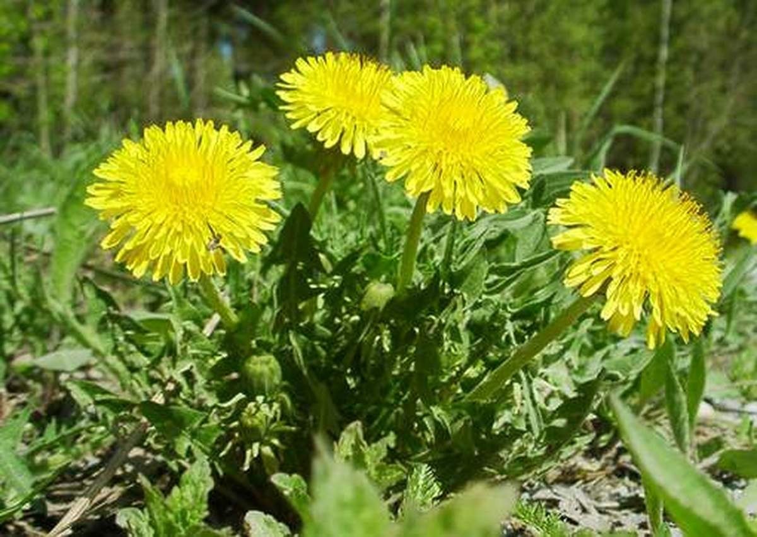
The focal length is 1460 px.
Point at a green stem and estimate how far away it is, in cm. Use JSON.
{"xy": [530, 350], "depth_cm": 32.1}
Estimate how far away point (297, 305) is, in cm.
34.4
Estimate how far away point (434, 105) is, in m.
0.321
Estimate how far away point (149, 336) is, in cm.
36.5
